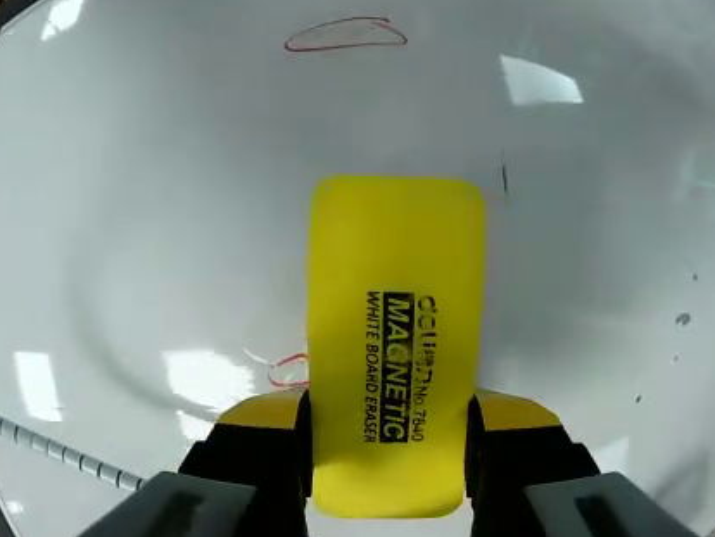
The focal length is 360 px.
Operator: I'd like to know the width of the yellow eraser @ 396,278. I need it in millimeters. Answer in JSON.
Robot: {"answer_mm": 45}
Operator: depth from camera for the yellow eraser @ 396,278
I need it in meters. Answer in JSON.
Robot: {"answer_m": 0.091}
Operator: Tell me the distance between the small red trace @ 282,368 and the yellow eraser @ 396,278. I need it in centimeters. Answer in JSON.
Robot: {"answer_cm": 8.8}
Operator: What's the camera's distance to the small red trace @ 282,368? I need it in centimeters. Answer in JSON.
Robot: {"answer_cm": 14.7}
